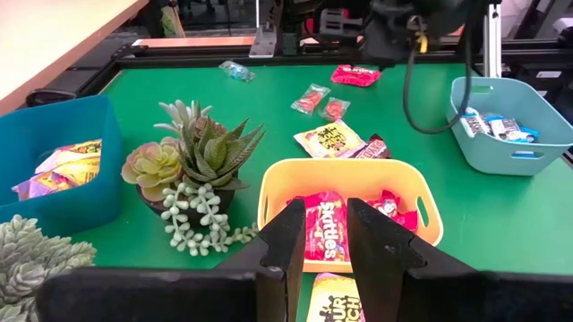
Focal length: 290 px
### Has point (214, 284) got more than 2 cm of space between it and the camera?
Yes

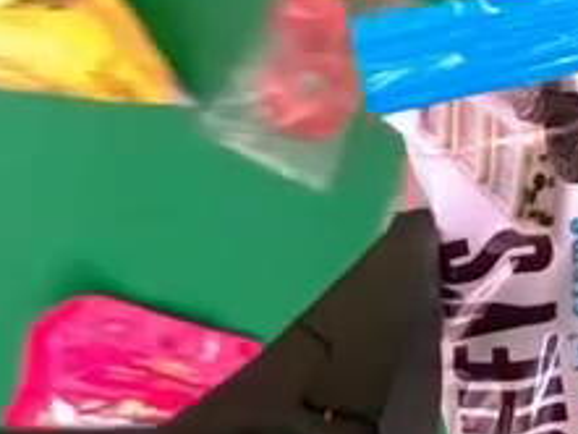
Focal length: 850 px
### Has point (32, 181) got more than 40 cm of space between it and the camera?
No

